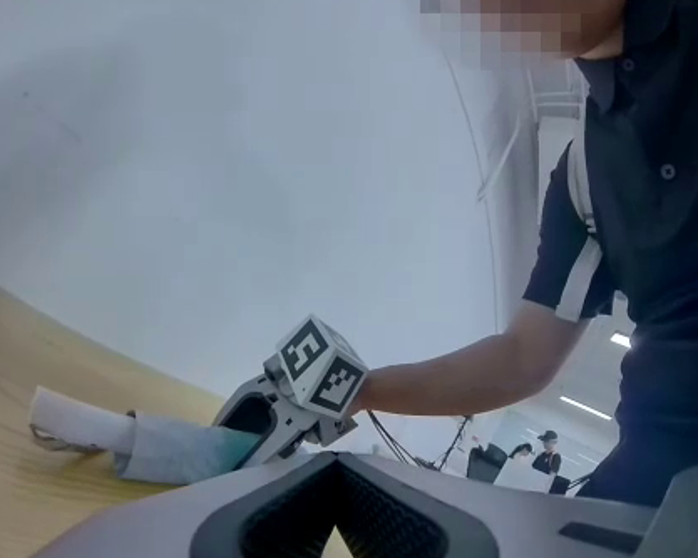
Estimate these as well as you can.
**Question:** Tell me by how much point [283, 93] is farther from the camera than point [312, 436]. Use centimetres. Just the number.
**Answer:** 26.0

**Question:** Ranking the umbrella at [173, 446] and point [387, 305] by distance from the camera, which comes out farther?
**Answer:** point [387, 305]

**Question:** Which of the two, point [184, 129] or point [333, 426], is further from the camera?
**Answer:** point [184, 129]

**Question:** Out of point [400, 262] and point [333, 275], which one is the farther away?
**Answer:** point [400, 262]

